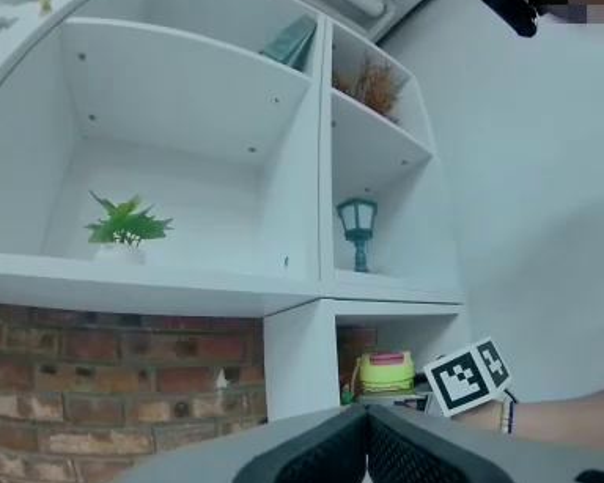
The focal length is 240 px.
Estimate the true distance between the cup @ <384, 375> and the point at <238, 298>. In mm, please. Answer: 215 mm
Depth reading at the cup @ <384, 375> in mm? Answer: 272 mm
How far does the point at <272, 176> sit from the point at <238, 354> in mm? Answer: 351 mm
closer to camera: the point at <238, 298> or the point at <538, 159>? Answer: the point at <238, 298>
